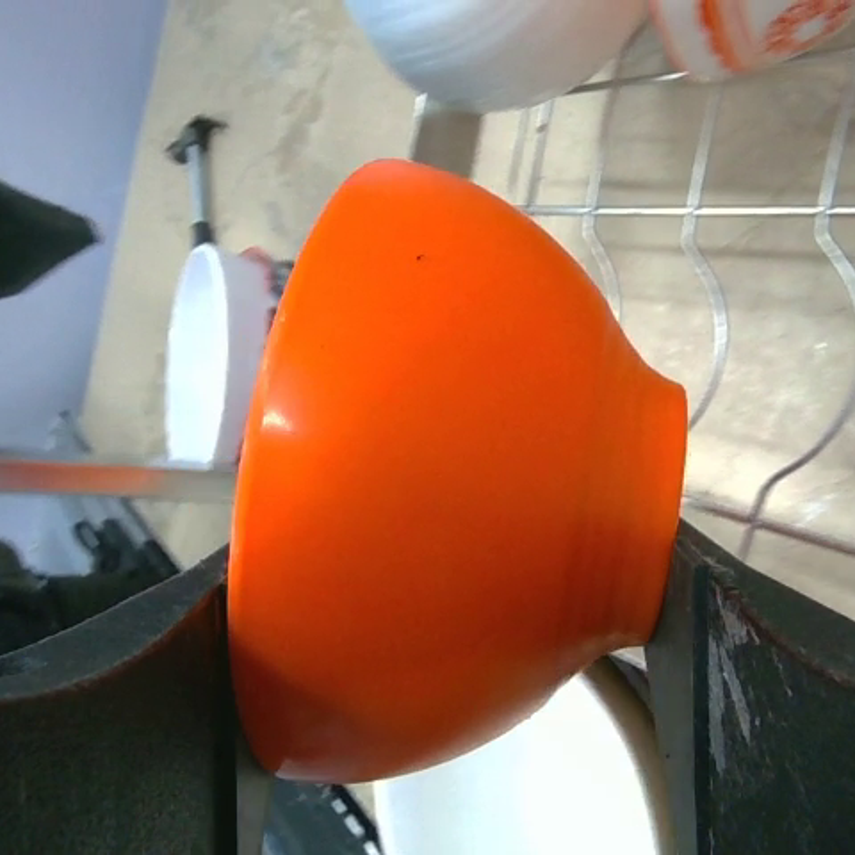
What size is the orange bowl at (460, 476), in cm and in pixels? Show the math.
Actual size ≈ 8.2 cm
Edge pixels: (402, 772), (515, 210)
Size in pixels = √((515 − 402)² + (772 − 210)²) = 573 px
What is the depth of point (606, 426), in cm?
10.7
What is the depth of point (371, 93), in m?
0.425
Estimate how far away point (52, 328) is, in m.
0.730
